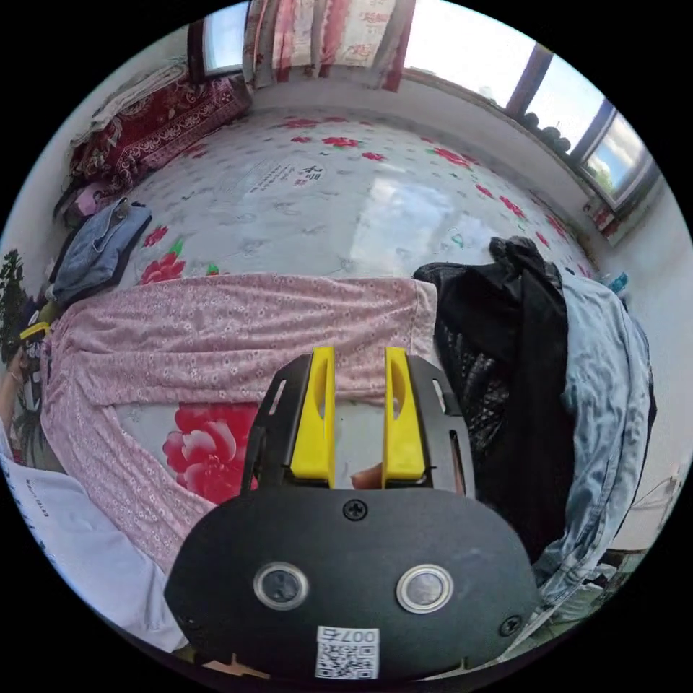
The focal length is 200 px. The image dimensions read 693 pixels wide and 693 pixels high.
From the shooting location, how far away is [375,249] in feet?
1.164

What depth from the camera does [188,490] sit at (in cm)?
19.8

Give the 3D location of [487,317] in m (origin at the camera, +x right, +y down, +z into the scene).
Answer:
(0.247, -0.063, 0.306)

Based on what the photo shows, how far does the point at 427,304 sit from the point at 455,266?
0.138 meters

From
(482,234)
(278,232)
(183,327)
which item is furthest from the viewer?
(482,234)

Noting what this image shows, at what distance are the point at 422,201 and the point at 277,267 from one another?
0.428 metres

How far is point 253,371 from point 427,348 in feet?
0.879

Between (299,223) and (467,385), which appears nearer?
(467,385)

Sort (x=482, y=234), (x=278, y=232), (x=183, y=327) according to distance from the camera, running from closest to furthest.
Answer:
(x=183, y=327) → (x=278, y=232) → (x=482, y=234)

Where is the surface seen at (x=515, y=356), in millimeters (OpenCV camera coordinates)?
(282, 5, 274)

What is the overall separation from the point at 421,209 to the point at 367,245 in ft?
0.734

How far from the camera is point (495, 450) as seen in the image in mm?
235

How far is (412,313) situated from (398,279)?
6.0 cm

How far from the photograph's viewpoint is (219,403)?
9.79 inches

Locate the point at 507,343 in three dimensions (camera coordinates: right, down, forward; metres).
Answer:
(0.276, -0.016, 0.286)

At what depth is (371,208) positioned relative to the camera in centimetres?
39.3

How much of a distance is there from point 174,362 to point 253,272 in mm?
202

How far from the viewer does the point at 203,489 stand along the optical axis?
207mm

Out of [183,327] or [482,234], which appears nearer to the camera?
[183,327]

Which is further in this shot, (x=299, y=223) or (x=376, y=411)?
(x=299, y=223)

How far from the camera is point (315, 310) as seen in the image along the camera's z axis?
0.298m

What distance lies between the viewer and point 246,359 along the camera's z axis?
270mm

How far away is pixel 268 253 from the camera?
32.8 centimetres
